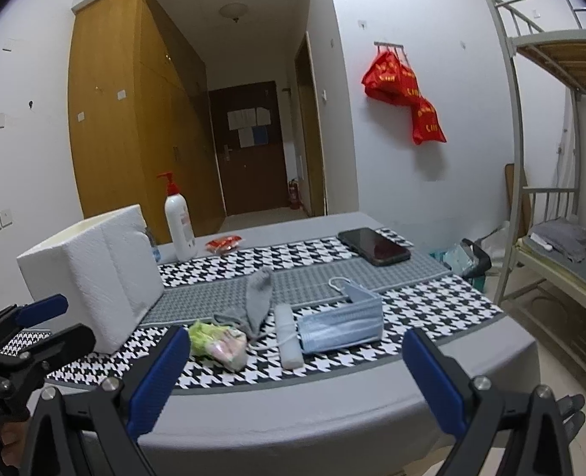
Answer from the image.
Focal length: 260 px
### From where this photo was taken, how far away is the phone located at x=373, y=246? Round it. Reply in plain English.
That's 47 cm.

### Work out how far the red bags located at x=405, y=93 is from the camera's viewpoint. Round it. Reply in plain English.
Roughly 119 cm from the viewpoint.

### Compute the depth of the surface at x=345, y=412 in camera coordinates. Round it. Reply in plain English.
Its depth is about 18 cm.

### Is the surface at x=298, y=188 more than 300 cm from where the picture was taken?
Yes

